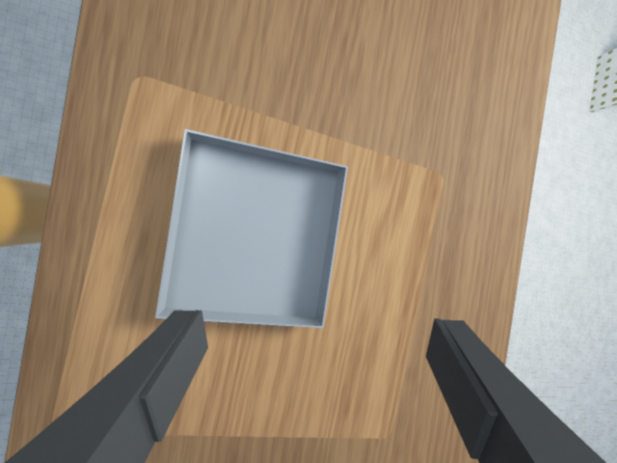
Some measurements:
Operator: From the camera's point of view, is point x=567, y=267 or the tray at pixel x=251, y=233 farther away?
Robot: point x=567, y=267
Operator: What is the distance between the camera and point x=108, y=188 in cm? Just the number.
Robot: 30.8
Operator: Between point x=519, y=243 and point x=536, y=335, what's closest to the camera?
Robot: point x=519, y=243
